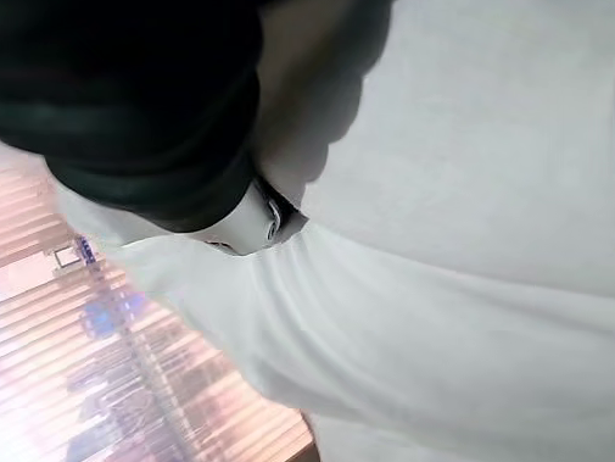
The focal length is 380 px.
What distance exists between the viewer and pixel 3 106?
0.08m

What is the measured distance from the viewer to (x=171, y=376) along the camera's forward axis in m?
1.19

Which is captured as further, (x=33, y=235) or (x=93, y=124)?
(x=33, y=235)

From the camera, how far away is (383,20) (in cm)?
9.6

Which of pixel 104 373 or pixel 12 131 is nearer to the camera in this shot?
pixel 12 131

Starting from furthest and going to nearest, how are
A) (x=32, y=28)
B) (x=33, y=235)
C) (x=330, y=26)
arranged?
(x=33, y=235) > (x=330, y=26) > (x=32, y=28)

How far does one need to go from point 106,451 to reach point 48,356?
32.9 cm

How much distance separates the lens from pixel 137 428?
1121mm

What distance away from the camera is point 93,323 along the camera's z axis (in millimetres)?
1120

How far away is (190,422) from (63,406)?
1.220 feet

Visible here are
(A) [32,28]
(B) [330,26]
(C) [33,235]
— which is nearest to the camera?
(A) [32,28]

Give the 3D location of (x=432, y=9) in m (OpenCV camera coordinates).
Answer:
(0.030, -0.053, 0.098)

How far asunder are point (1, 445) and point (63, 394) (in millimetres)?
189

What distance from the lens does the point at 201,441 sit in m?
1.20

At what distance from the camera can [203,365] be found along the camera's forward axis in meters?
1.24

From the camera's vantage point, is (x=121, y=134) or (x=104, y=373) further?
(x=104, y=373)

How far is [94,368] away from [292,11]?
127.5 cm

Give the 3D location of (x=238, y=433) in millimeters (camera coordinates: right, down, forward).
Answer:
(-234, 678, 1253)

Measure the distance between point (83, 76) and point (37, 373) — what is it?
4.230ft

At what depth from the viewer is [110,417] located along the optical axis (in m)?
1.09

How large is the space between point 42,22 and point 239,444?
1.42 meters

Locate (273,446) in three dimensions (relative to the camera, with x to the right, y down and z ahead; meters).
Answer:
(-0.119, 0.748, 1.301)

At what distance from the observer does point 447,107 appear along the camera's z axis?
3.82 inches
